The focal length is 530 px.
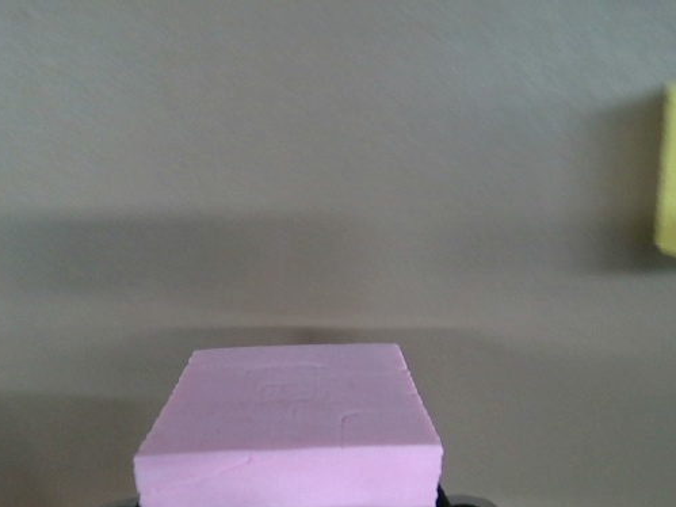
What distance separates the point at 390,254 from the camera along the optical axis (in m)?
0.20

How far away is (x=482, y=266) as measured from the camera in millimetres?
201

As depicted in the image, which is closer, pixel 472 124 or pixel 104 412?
pixel 472 124

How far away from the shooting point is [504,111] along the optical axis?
0.19m

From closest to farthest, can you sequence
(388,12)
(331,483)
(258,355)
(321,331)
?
(331,483) → (258,355) → (388,12) → (321,331)

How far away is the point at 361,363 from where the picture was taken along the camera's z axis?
5.68 inches

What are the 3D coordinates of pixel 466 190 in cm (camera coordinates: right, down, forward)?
(4.8, -2.3, 19.6)

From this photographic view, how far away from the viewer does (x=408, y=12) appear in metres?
0.19

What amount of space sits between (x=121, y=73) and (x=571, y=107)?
0.16m

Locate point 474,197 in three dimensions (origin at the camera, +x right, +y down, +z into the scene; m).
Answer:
(0.051, -0.021, 0.196)

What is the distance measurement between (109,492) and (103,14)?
190mm

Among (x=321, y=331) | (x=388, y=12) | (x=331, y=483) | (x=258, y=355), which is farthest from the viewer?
(x=321, y=331)

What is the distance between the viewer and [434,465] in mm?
106

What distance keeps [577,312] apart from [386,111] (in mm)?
106

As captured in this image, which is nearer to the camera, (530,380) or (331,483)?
(331,483)

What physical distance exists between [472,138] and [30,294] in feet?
0.59

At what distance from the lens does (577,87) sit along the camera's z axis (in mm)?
188

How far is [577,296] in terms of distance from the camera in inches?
7.87

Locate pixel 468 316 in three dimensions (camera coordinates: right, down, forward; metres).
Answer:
(0.051, 0.025, 0.205)

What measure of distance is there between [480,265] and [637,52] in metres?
0.09

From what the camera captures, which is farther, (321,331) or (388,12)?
(321,331)

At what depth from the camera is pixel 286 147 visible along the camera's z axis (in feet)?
0.64

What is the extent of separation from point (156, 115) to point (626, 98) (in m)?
0.17
